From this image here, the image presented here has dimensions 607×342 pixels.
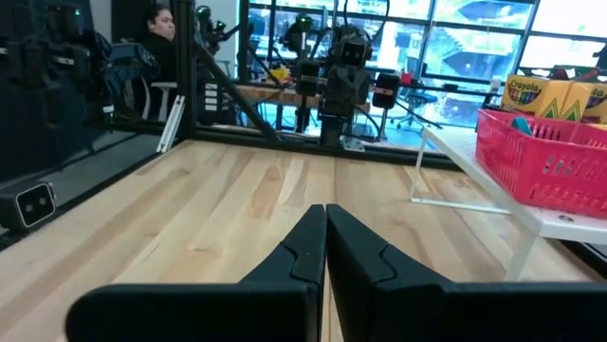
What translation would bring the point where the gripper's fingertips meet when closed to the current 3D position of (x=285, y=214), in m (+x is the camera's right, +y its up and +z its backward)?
(-0.036, -0.049, -0.367)

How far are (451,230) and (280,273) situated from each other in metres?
0.486

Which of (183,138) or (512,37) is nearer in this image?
(183,138)

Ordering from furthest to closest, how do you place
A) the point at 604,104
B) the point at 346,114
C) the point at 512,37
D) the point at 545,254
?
the point at 512,37, the point at 346,114, the point at 545,254, the point at 604,104

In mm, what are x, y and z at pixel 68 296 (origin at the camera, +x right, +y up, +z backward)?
(-220, -119, -288)

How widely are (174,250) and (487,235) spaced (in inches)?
17.76

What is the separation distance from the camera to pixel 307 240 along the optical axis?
3.03 inches

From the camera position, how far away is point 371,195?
57.1cm

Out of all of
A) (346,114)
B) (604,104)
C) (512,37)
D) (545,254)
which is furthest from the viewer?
(512,37)

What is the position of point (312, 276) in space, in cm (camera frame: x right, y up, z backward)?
(0.2, -2.1, -6.1)

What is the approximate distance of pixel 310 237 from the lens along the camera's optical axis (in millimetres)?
79

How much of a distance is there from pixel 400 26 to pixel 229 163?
12.010 ft

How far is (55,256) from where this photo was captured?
337 mm

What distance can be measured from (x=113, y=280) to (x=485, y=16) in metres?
4.254

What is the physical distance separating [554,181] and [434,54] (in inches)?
154.46

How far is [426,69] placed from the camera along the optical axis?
3.716 metres

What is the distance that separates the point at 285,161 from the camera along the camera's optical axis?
69.1 cm

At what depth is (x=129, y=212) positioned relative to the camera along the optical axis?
435 millimetres

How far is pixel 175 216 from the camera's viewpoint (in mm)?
440

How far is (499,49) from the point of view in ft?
11.555

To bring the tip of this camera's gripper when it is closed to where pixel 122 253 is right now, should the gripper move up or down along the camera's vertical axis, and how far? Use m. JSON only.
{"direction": "down", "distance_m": 0.077}

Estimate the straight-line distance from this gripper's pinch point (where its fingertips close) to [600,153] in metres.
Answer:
0.234

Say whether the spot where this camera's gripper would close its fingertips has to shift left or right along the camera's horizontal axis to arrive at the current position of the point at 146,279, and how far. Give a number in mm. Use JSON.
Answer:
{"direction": "left", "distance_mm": 172}

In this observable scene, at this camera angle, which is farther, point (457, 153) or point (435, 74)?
point (435, 74)

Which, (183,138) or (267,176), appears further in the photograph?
(183,138)

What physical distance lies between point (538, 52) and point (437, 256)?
167.31 inches

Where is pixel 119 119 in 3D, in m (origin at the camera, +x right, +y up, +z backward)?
(-0.472, 0.132, -0.798)
